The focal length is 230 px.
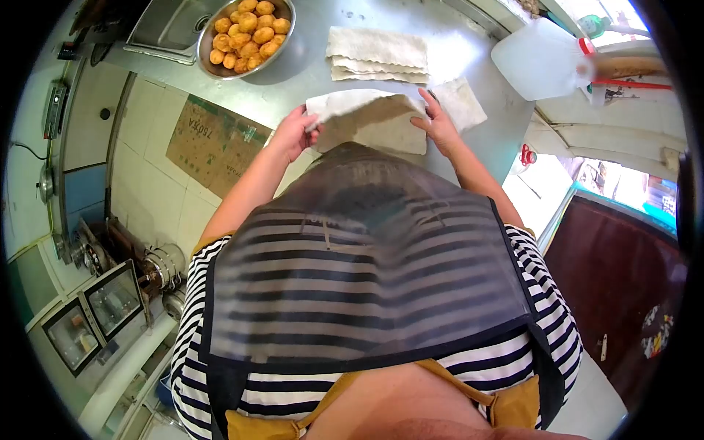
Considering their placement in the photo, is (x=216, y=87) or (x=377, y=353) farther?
(x=216, y=87)

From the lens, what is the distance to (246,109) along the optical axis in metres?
0.496

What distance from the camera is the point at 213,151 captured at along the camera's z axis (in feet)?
4.036

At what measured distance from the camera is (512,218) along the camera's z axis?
297mm

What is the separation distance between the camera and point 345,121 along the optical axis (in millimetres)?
500

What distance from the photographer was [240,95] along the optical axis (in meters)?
0.487

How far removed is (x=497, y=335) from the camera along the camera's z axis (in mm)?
112

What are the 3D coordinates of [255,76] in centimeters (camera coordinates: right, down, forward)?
(-24.2, -33.9, 47.9)

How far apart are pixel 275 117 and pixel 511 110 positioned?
0.649 metres

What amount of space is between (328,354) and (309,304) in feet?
0.130

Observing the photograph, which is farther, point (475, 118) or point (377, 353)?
point (475, 118)

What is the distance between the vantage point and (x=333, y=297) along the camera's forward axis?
0.493 feet

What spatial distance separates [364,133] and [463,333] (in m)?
0.463

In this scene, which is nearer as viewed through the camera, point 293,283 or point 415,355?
point 415,355

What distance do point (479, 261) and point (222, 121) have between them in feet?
4.869

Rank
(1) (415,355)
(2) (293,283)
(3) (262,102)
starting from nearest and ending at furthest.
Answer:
(1) (415,355)
(2) (293,283)
(3) (262,102)

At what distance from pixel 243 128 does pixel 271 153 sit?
1.037 m

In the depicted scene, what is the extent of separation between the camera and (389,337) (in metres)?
0.121

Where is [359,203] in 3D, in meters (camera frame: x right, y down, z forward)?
(0.010, -0.004, 0.225)

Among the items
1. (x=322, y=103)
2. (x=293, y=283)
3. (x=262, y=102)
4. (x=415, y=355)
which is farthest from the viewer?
(x=262, y=102)

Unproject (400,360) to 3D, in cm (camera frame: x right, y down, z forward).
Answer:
(3.1, 9.1, 11.0)

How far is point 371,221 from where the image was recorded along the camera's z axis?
8.05 inches

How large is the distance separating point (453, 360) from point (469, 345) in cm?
1.4
